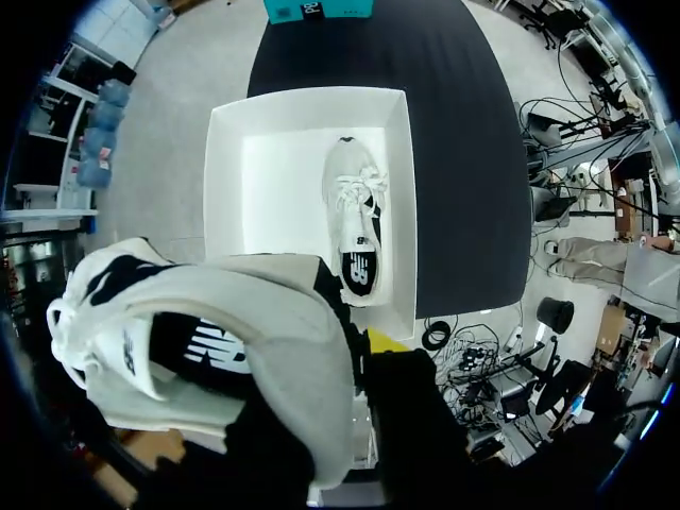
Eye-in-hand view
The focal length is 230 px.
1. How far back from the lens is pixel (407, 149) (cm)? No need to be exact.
~29 cm.
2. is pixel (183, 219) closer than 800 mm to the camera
No.
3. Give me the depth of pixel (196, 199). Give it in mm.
~1196 mm.
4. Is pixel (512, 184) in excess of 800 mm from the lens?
No.
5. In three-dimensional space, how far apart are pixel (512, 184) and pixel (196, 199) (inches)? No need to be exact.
~63 in.
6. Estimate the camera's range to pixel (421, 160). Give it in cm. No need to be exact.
~42 cm.
